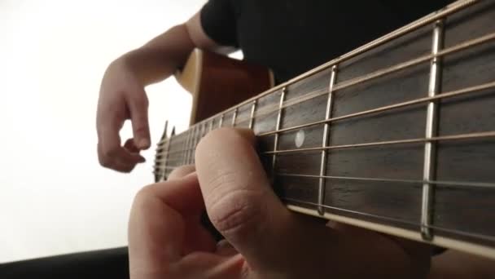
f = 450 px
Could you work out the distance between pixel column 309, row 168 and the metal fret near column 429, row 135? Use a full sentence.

The estimated distance from the metal fret near column 429, row 135 to pixel column 309, row 168 is 0.037 m.

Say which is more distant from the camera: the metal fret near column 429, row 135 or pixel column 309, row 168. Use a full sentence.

Given the metal fret near column 429, row 135 and pixel column 309, row 168, the farther one from the lens is pixel column 309, row 168.

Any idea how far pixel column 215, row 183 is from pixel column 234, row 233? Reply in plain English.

Straight-line distance, pixel column 215, row 183 to pixel column 234, row 233: 0.015 m.

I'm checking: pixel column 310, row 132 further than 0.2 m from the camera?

No

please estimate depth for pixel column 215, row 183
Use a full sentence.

Along the camera's viewing axis, pixel column 215, row 183 is 0.119 m out.

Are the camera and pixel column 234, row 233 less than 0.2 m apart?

Yes

